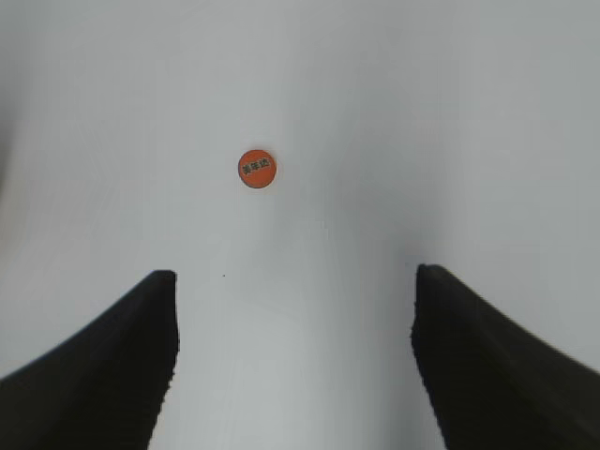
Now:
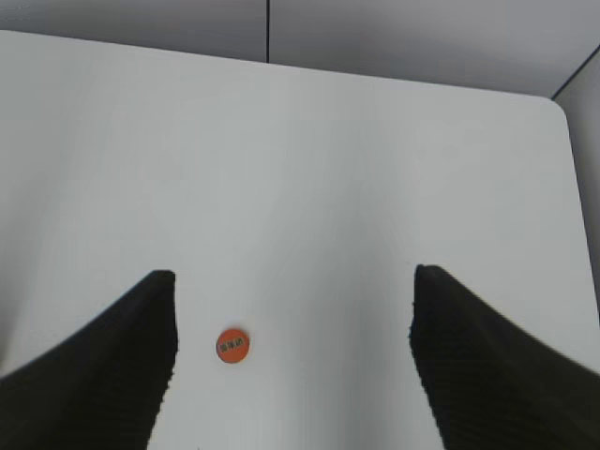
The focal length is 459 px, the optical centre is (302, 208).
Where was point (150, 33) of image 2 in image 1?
out of view
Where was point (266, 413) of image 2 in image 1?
[302, 242]
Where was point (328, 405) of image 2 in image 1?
[372, 234]
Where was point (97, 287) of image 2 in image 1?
[103, 106]
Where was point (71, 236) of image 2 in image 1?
[69, 49]
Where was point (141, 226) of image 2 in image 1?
[147, 36]
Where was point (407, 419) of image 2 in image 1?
[462, 249]
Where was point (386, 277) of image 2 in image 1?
[444, 92]
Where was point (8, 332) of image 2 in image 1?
[11, 155]
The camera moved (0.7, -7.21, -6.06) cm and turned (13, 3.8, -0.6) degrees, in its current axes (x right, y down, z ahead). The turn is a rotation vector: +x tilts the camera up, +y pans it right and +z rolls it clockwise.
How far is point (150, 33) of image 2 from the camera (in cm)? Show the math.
In image 1: out of view, so can't triangulate
Depth ≈ 59.2 cm
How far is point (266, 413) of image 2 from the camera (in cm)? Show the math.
In image 1: (302, 242)
Lens distortion: small
Corrected for the turn = (302, 242) rotated by (-13, -3.8, 0.6) degrees = (270, 350)
Disparity in y = 350 - 413 = -63 px
Pixels from centre = 350 - 208 = 142 px
Depth = (focal length · move down - pixels from centre · move ahead) / disparity = (459 · (-7.21) - 142 · (-6.06)) / (-63) = (-3309.39 - (-860.52)) / (-63) = -2448.87 / (-63) = 38.9 cm
